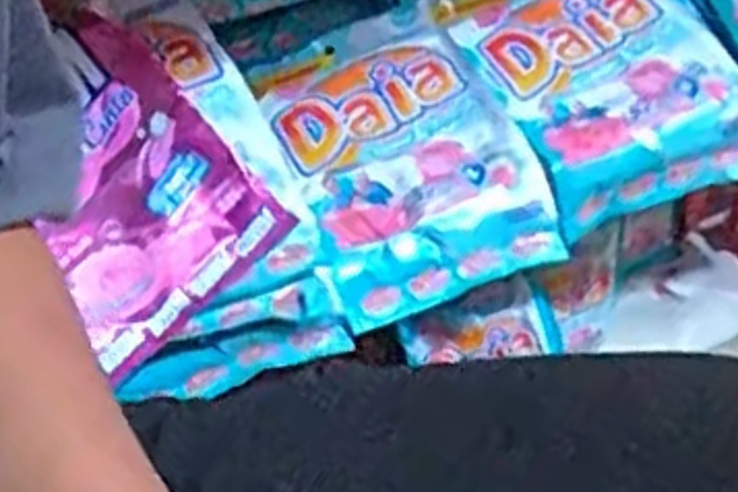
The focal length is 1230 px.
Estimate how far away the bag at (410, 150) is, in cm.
77.6
